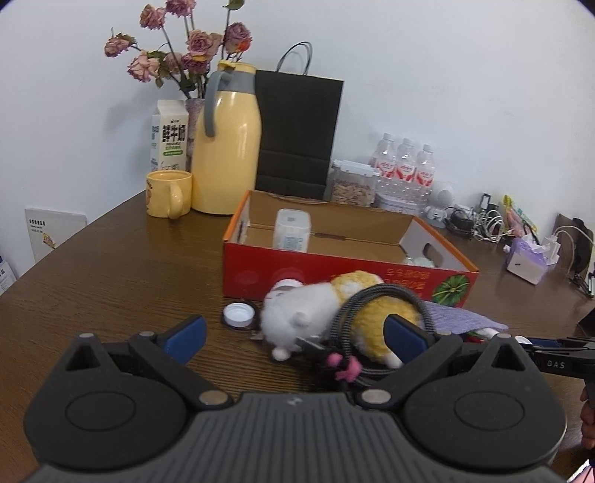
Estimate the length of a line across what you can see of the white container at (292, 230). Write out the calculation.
Physical size ≈ 4.4 cm
Edges: (274, 228), (310, 232)
Size in the image = √((310 - 274)² + (232 - 228)²) = 36 px
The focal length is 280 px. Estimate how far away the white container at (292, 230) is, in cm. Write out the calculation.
Depth = focal length × physical size / size in the image = 280 × 4.4 / 36 = 34.2 cm
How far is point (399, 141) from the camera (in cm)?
72.2
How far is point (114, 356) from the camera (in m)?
0.077
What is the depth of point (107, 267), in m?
0.317
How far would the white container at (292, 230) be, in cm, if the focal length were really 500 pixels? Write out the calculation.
Depth = focal length × physical size / size in the image = 500 × 4.4 / 36 = 61.1 cm
